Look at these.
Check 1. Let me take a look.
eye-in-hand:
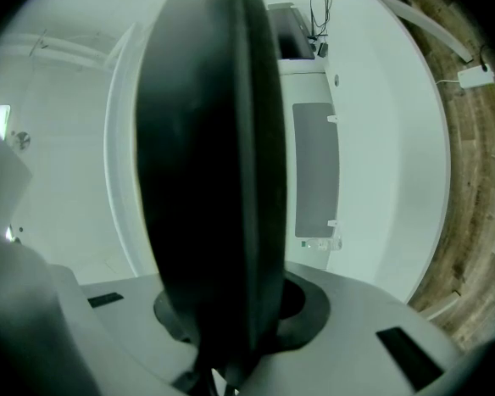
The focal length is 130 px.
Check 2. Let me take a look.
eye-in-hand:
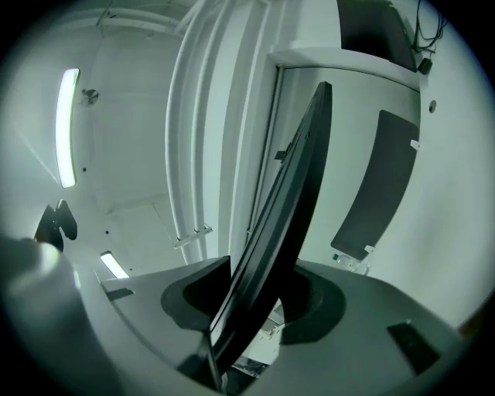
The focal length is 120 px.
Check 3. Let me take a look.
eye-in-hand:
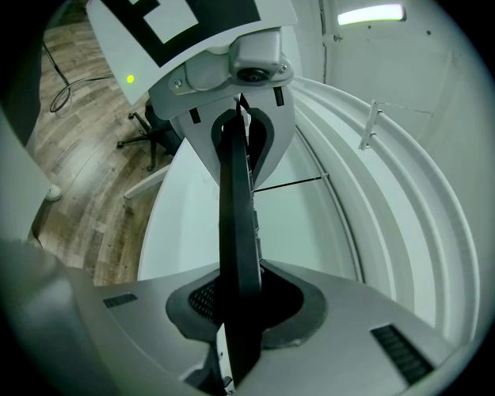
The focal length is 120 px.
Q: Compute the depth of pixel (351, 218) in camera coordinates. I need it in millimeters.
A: Somewhere near 897 millimetres.
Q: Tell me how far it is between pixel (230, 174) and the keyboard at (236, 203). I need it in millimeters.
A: Roughly 27 millimetres in a straight line.
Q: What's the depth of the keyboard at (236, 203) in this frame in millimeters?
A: Approximately 96 millimetres.
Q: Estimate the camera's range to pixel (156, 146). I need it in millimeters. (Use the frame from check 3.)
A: That's 1167 millimetres.
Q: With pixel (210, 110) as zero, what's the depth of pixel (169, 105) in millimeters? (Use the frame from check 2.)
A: -282 millimetres.
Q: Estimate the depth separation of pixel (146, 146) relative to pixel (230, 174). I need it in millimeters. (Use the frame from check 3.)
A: Roughly 929 millimetres farther from the camera.
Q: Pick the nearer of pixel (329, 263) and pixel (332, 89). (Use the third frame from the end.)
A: The closer one is pixel (332, 89).
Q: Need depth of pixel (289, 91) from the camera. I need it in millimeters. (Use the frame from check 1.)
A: 666 millimetres.
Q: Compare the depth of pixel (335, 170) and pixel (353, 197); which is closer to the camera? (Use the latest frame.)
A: Pixel (353, 197) sits closer.
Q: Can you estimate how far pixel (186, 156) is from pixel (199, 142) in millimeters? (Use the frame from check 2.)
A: It's about 161 millimetres.
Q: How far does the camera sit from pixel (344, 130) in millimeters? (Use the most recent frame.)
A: Pixel (344, 130) sits about 1038 millimetres away.
